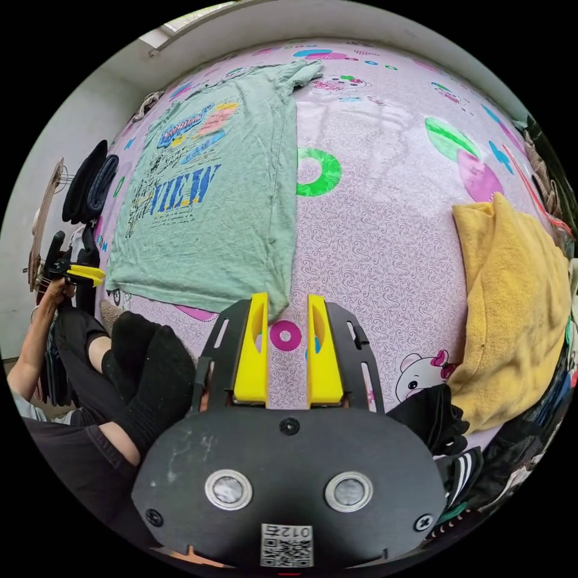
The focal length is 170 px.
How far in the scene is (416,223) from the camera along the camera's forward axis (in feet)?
0.79

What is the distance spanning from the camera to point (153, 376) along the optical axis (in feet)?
0.92

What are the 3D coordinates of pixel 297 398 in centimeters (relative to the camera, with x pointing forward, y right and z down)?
(29.0, 2.1, 19.3)

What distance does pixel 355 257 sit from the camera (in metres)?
0.27

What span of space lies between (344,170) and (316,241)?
0.17 metres

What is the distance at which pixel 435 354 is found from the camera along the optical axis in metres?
0.23

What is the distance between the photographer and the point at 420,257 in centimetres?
24.2

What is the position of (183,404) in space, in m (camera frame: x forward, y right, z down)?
(0.297, -0.230, 0.241)

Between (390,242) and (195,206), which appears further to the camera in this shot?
(195,206)

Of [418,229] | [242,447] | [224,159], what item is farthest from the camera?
[224,159]

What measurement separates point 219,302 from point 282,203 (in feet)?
0.76

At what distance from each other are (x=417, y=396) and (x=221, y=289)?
0.44 m

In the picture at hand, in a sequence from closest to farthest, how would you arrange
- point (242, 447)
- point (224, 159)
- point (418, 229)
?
point (242, 447) → point (418, 229) → point (224, 159)

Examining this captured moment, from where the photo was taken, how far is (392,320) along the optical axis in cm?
25.3

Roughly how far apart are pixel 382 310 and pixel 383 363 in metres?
0.09

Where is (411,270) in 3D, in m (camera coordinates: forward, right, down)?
(0.247, 0.217, -0.045)

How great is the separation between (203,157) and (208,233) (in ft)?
0.85

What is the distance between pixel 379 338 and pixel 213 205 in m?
0.44

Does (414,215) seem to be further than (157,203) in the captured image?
No

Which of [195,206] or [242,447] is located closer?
[242,447]

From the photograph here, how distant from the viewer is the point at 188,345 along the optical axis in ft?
1.15

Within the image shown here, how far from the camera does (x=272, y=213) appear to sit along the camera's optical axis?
303mm

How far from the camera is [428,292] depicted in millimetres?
239
